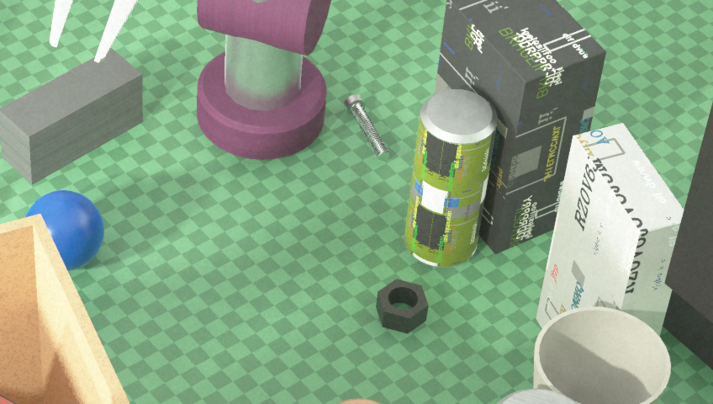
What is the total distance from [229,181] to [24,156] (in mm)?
151

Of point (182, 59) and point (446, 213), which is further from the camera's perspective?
point (182, 59)

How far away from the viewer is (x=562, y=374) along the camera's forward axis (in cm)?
138.3

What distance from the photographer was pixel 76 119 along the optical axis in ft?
5.048

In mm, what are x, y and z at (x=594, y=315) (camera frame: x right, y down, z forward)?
(152, 73, 1354)

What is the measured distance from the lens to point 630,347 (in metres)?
1.360

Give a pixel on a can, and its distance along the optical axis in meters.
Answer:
(450, 177), 1.446 meters

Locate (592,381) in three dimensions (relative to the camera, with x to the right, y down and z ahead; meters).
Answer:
(0.155, 0.118, 1.391)

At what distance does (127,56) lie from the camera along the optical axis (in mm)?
1648

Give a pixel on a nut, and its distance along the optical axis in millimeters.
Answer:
(404, 296), 1488 millimeters

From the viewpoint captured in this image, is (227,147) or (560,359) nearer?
(560,359)

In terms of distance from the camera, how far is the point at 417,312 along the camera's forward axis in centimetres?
146.6

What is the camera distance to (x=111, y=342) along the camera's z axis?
145.0 cm

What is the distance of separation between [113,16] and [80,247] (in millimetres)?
363

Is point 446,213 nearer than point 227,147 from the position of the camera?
Yes

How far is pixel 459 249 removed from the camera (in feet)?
4.930

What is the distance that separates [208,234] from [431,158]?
187mm

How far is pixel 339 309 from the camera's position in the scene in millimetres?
1485

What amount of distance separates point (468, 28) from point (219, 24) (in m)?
0.185
